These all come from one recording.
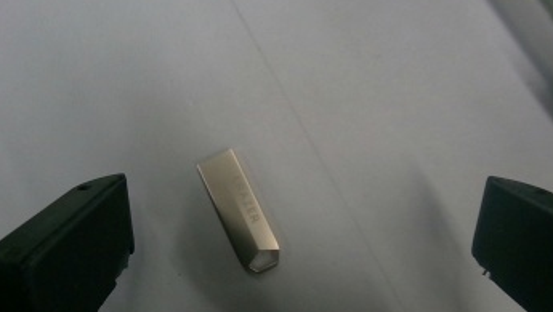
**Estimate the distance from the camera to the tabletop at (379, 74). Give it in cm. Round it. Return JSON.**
{"answer_cm": 12}

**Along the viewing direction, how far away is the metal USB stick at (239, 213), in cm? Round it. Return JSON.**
{"answer_cm": 11}

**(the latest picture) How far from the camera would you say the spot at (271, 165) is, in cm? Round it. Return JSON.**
{"answer_cm": 11}

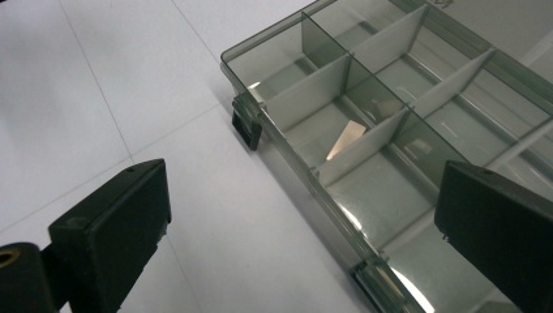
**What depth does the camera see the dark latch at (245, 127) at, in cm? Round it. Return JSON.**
{"answer_cm": 18}

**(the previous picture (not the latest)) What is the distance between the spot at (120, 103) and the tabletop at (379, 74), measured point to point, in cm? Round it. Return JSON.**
{"answer_cm": 9}

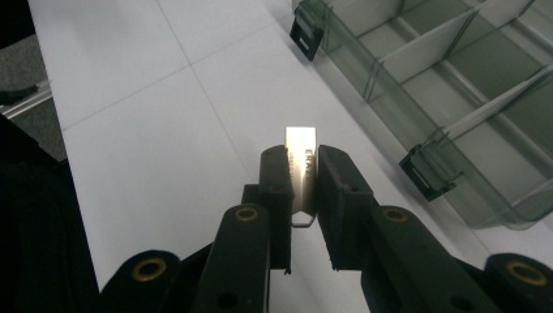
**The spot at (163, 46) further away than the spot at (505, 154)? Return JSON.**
{"answer": true}

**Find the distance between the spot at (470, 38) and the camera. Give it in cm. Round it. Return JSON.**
{"answer_cm": 16}

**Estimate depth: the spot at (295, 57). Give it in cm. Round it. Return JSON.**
{"answer_cm": 21}

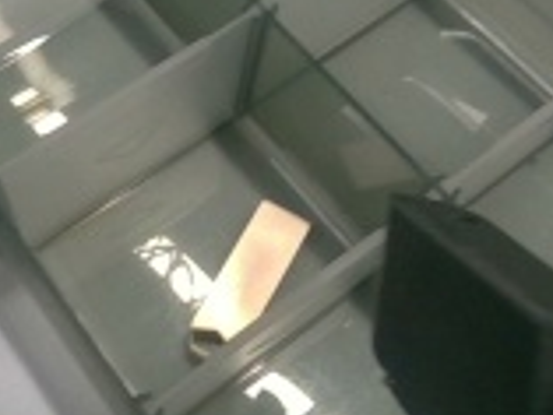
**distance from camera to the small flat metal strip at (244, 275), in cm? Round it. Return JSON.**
{"answer_cm": 17}

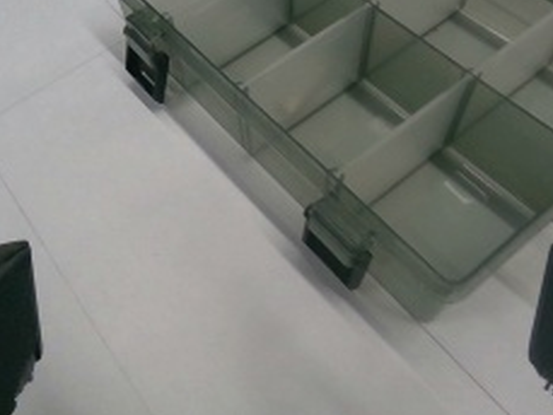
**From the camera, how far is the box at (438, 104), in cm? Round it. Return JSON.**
{"answer_cm": 18}

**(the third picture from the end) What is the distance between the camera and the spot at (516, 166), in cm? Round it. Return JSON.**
{"answer_cm": 16}

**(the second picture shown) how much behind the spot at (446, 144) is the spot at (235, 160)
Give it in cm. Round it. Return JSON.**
{"answer_cm": 5}

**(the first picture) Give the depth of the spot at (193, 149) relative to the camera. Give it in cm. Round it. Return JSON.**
{"answer_cm": 11}

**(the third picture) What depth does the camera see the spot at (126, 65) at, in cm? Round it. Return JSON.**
{"answer_cm": 22}

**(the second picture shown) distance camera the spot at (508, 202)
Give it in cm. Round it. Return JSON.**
{"answer_cm": 7}

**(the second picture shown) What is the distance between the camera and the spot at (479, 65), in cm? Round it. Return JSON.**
{"answer_cm": 16}

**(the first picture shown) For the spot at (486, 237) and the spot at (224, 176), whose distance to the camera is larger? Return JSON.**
{"answer": "spot at (224, 176)"}

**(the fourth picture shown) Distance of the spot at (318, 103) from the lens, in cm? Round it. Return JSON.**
{"answer_cm": 15}

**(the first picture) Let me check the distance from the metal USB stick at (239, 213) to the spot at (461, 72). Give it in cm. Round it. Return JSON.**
{"answer_cm": 9}

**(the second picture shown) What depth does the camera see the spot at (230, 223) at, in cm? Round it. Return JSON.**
{"answer_cm": 18}

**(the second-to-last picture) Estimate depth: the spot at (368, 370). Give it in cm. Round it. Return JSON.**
{"answer_cm": 17}

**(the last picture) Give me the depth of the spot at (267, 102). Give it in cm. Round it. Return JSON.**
{"answer_cm": 20}

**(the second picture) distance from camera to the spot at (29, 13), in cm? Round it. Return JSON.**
{"answer_cm": 28}

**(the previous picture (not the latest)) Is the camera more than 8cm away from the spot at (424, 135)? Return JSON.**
{"answer": true}

